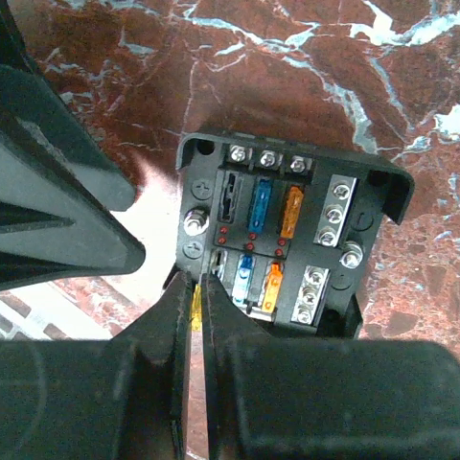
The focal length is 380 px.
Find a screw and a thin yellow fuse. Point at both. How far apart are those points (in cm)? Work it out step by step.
Screw: at (196, 219), depth ≈ 16.5 cm
Thin yellow fuse: at (295, 196), depth ≈ 14.3 cm
Gap across the image ≈ 3.9 cm
Depth gap = 16.5 - 14.3 = 2.2 cm
Distance = sqrt(gap across the image^2 + depth gap^2) = sqrt(3.9^2 + 2.2^2) = 4.5 cm
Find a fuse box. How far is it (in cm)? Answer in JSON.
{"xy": [280, 216], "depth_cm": 15.2}
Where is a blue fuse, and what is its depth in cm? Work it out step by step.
Position in the image: (265, 186)
Opposite edges: (254, 232), (265, 179)
Span in pixels = sqrt((265 - 254)^2 + (232 - 179)^2) = 54 px
Physical span ≈ 2.1 cm
Depth = focal length * physical span / span in pixels = 380 * 2.1 / 54 = 14.8 cm
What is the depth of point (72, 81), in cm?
17.4
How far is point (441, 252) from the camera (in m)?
0.171
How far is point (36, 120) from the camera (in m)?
0.150
